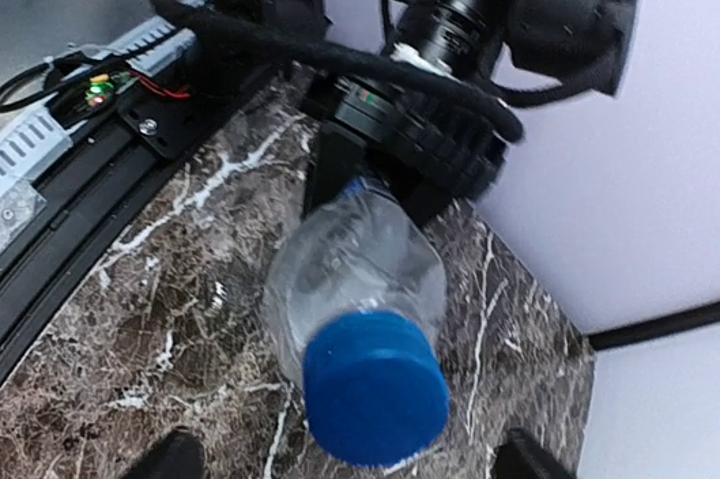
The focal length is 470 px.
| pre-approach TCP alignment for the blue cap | Right by 0 cm / up by 2 cm. |
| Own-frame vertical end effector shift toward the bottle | Up. |
